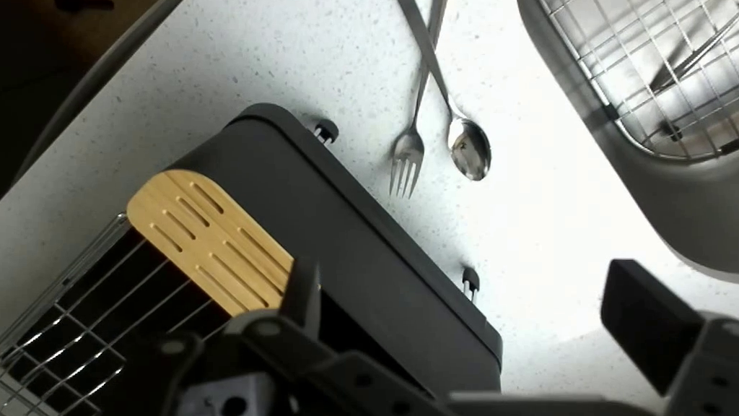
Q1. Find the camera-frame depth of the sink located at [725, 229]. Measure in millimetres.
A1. 546 mm

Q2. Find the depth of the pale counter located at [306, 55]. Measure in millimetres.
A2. 437 mm

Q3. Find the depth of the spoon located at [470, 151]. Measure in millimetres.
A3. 428 mm

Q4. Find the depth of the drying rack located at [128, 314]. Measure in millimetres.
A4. 491 mm

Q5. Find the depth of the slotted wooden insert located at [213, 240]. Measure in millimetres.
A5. 299 mm

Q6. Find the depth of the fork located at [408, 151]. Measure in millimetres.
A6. 457 mm

